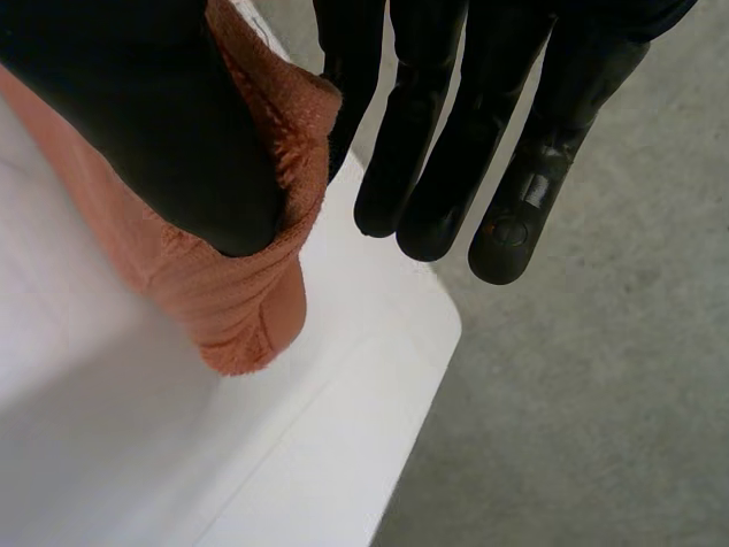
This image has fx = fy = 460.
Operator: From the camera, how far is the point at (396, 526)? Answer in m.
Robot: 1.063
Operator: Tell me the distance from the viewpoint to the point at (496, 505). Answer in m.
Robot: 0.914
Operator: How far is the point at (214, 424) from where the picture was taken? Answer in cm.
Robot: 34.0
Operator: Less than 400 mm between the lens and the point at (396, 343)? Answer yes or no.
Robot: No.
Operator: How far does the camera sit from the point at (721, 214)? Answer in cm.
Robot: 58.3
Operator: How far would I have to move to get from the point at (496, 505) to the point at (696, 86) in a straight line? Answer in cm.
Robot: 79.7
